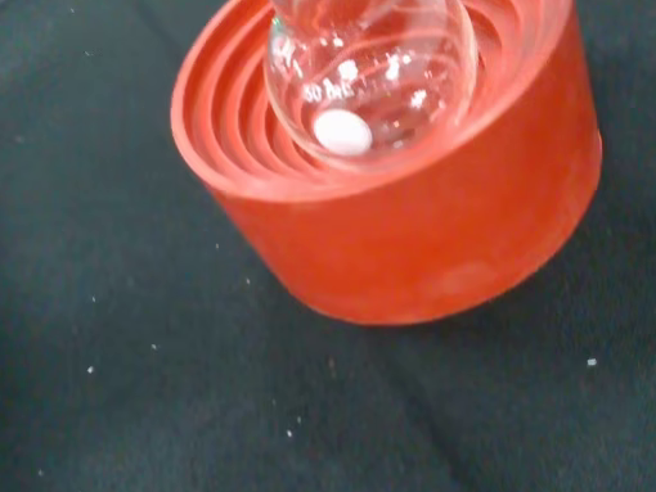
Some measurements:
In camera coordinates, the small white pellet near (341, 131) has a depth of 168 mm.
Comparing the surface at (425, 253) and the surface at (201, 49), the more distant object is the surface at (201, 49).
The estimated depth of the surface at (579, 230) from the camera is 186 mm.
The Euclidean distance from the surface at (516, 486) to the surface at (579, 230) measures 63 mm.
